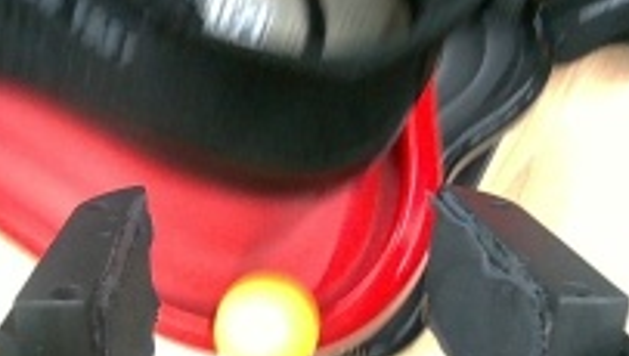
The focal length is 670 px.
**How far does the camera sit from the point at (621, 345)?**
3.2 in

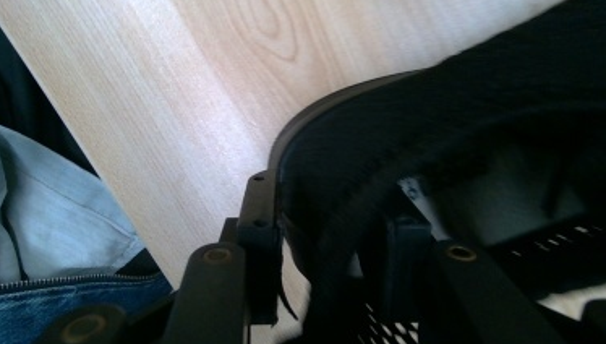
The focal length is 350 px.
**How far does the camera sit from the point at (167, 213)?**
7.3 in

